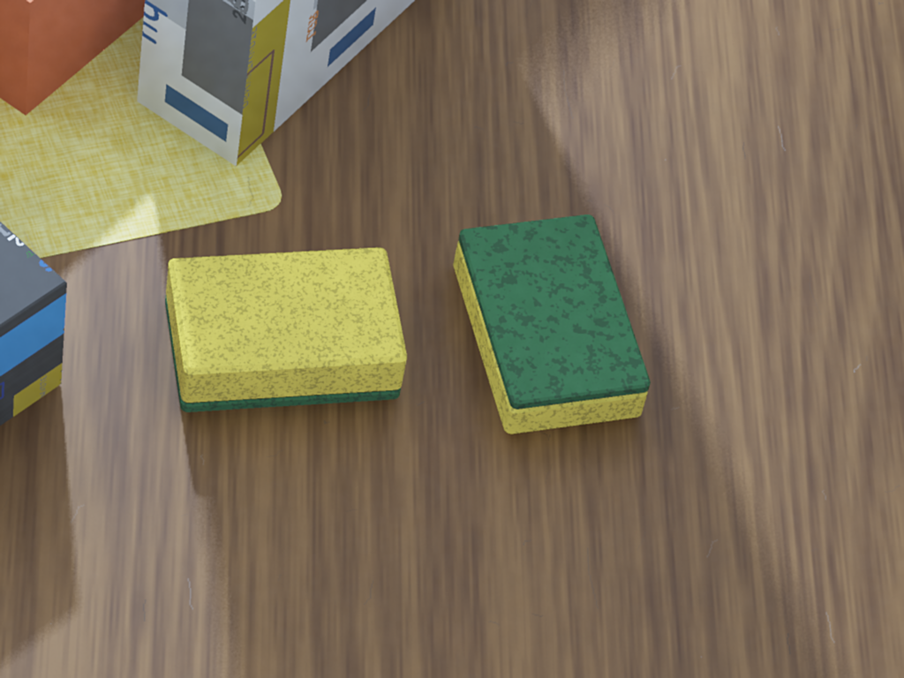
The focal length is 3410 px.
From the look of it, the sponge at (284, 329) is 1.4 meters from the camera.
The length of the sponge at (284, 329) is about 0.1 meters.
